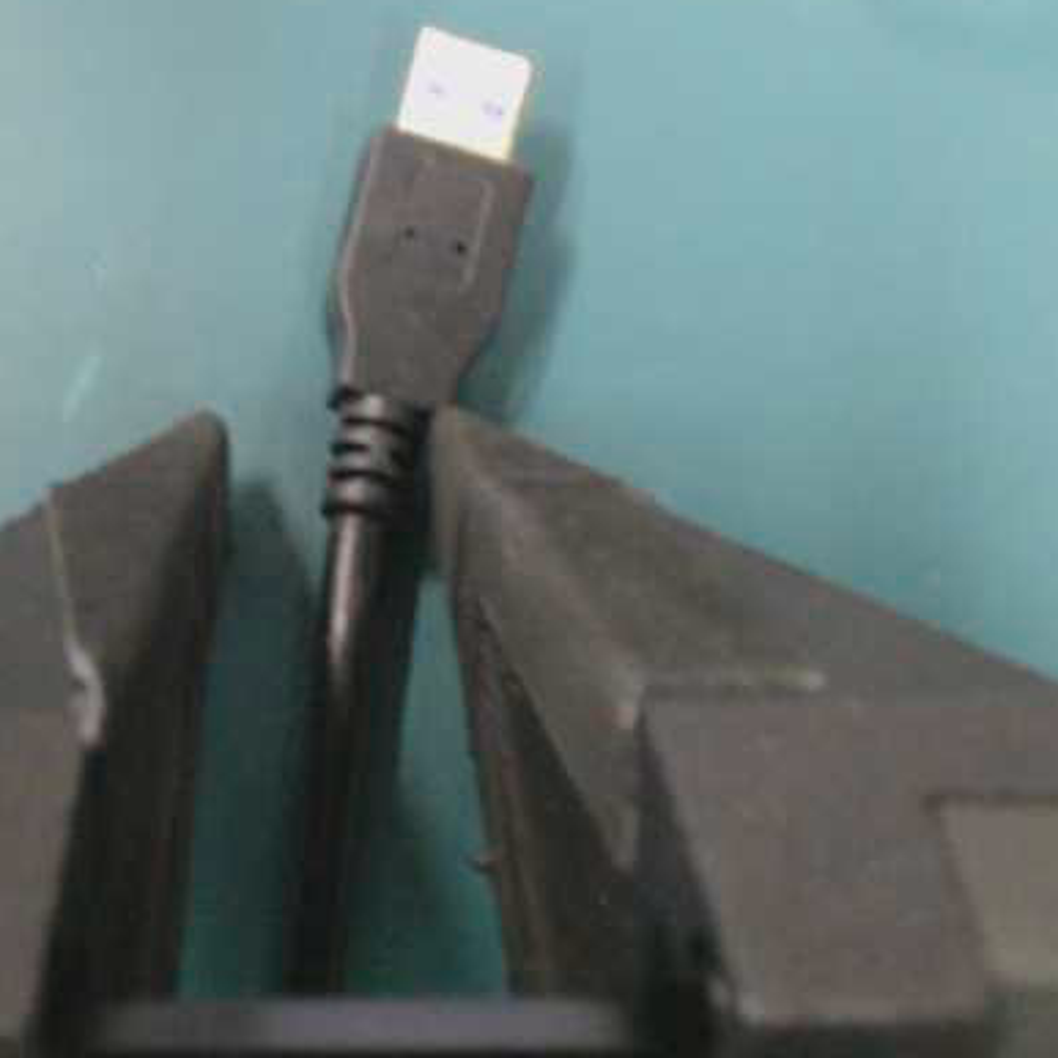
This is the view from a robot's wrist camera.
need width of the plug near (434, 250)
1.2 cm.
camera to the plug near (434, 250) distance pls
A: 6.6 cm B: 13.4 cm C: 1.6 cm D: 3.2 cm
B
